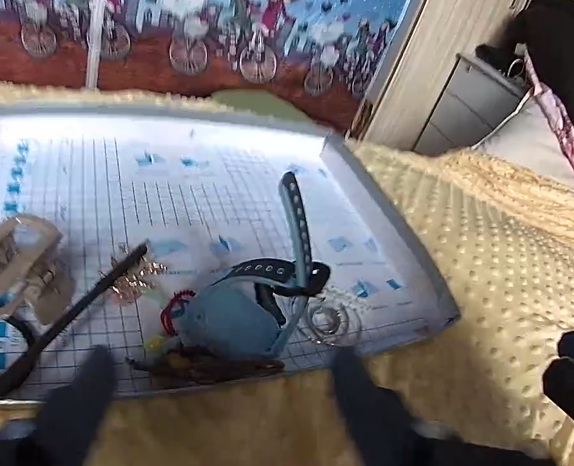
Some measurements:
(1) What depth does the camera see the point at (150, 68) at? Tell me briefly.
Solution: Somewhere near 84.6 cm.
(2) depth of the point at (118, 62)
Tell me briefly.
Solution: Close to 81.2 cm.
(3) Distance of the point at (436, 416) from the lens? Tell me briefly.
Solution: 24.0 cm, roughly.
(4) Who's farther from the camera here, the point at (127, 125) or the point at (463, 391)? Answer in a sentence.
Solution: I'd go with the point at (127, 125).
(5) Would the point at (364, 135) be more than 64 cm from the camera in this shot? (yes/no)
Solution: yes
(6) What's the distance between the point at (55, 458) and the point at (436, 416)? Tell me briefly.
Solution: 25.0 cm or so.
